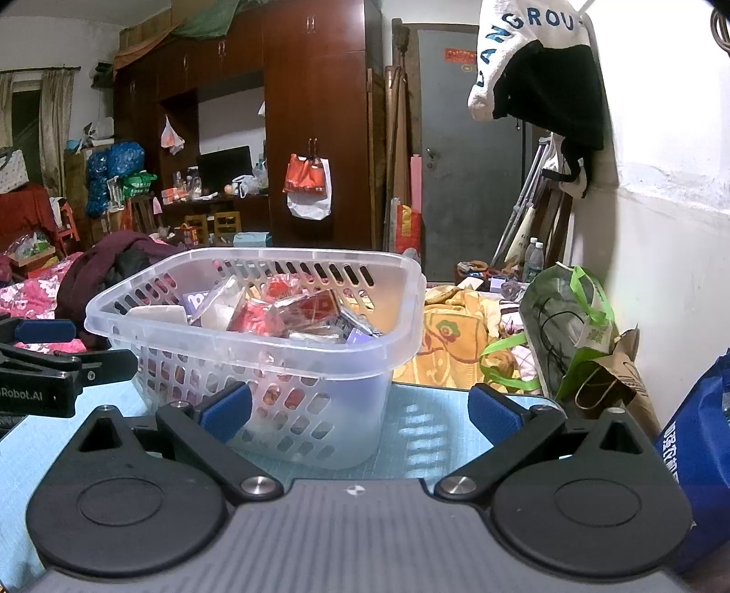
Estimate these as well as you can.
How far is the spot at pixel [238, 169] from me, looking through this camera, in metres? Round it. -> Around 2.6 m.
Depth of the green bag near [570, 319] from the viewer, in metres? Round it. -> Around 0.8 m.
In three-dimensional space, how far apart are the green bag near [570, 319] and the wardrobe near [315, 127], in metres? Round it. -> Around 2.0 m.
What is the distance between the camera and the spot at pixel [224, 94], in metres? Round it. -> Around 2.6 m.
